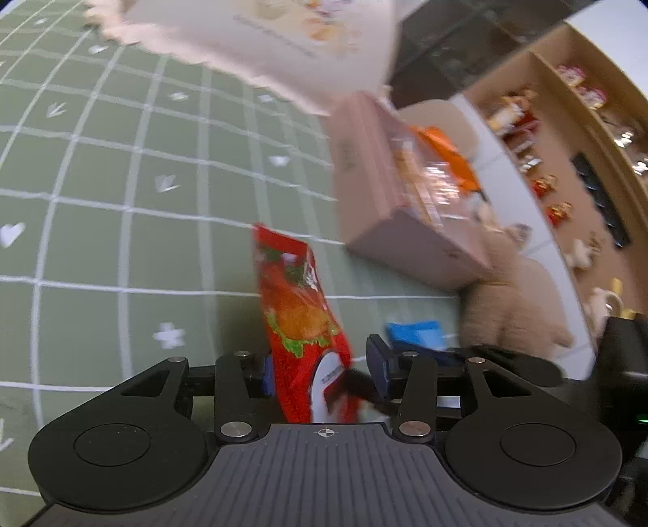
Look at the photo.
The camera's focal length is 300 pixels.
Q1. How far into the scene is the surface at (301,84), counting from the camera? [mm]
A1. 327

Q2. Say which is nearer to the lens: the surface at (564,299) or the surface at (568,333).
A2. surface at (568,333)

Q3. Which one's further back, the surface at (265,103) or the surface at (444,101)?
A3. surface at (444,101)

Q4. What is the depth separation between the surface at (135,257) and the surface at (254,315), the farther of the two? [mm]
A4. 37

